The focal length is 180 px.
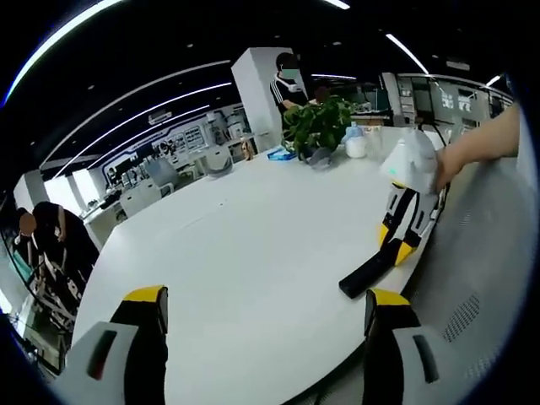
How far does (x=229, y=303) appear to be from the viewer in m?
0.271

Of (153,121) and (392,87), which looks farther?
(153,121)

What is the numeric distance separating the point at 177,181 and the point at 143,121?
4483 mm

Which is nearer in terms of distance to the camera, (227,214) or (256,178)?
(227,214)

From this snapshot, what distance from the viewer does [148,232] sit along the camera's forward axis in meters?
0.626

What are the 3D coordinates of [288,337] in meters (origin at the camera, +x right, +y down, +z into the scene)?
(0.029, 0.174, 0.195)

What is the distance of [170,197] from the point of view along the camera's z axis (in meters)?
0.993

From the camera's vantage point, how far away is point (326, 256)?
1.007ft

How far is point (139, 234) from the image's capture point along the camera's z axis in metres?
0.643

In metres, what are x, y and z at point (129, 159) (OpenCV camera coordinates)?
(-4.461, -1.620, 4.326)

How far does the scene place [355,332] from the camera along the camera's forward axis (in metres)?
0.170

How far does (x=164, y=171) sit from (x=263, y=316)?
8.313 feet

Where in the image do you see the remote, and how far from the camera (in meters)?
[368, 275], 0.223 meters

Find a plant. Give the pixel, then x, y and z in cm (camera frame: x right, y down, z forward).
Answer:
(316,126), at (21.0, -35.1, 68.7)

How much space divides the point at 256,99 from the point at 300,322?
381.4 cm

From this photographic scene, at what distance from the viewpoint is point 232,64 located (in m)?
3.358

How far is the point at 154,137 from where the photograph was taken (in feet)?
15.142

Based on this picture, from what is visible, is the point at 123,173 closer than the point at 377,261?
No

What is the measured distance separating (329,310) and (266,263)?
0.157m
